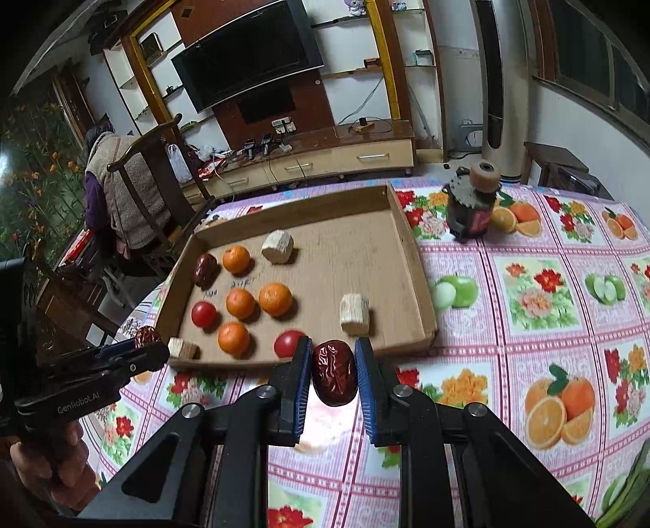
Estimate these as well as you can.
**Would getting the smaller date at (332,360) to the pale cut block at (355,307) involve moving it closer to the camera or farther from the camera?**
farther

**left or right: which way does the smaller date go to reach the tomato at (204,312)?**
left

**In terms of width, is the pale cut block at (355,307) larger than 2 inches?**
no

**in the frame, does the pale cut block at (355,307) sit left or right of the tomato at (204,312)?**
right

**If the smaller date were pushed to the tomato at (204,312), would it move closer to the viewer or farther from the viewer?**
farther

